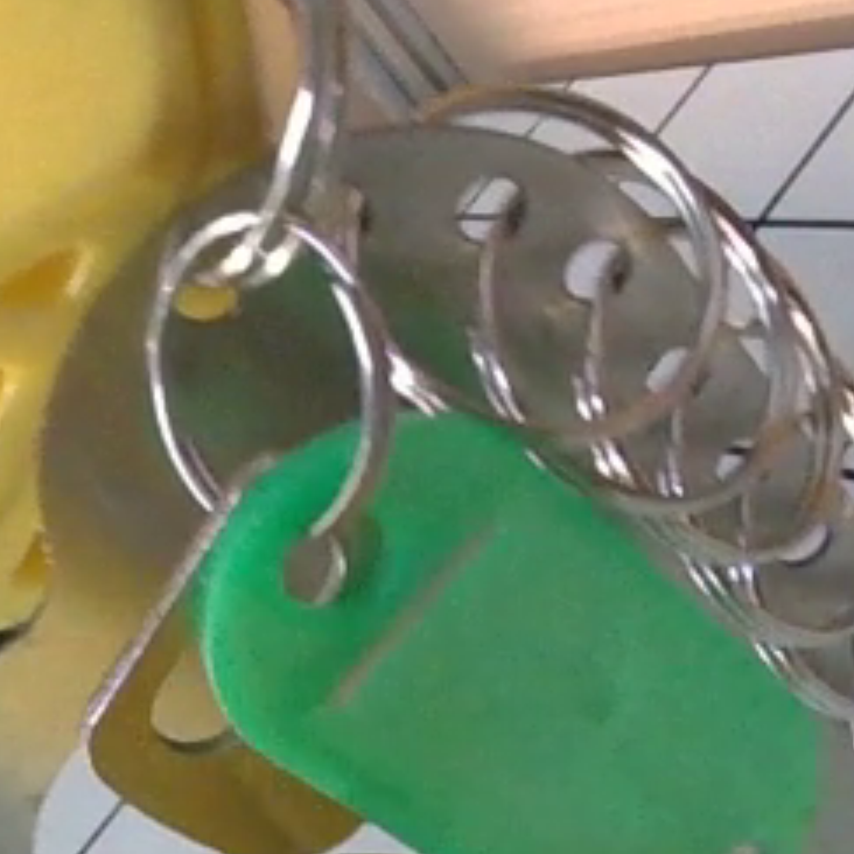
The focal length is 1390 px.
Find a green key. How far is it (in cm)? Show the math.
Pixel: (509, 691)
Edges: (414, 844), (614, 520)
Size in pixels = √((614 - 414)² + (844 - 520)²) = 381 px
Actual size ≈ 2.5 cm
Distance from the camera = focal length · actual size / size in pixels = 1390 · 2.5 / 381 = 9.1 cm
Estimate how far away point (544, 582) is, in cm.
9.1
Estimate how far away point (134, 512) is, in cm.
9.1
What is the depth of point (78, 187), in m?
0.075
